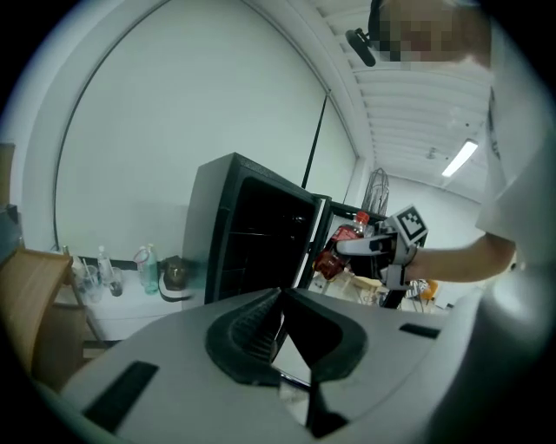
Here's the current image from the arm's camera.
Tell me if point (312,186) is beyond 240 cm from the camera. No.
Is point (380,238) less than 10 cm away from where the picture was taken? No.
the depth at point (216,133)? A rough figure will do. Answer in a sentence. Point (216,133) is at a depth of 63 cm.
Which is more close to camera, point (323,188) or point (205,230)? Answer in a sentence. Between point (323,188) and point (205,230), the one more in the foreground is point (205,230).
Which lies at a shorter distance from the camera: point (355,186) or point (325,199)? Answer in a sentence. Comparing point (355,186) with point (325,199), the nearer to the camera is point (325,199).
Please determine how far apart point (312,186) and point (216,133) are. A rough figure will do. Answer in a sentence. The vector from point (312,186) to point (216,133) has a length of 111 cm.
